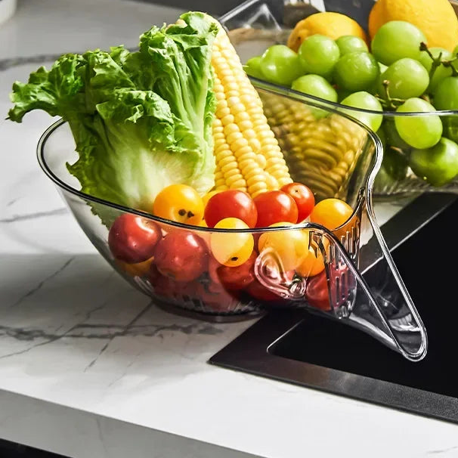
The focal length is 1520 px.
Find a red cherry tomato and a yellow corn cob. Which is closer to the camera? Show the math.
Red cherry tomato: pixel (134, 238), depth ≈ 97.9 cm
Yellow corn cob: pixel (242, 128), depth ≈ 108.8 cm
Comparison: 97.9 < 108.8
Closer: red cherry tomato
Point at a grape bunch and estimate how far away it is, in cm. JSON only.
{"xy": [402, 93], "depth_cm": 116.2}
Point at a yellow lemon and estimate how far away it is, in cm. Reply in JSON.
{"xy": [418, 13], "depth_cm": 124.1}
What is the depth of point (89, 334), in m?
1.021
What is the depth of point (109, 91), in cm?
99.3
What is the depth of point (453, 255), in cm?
125.1
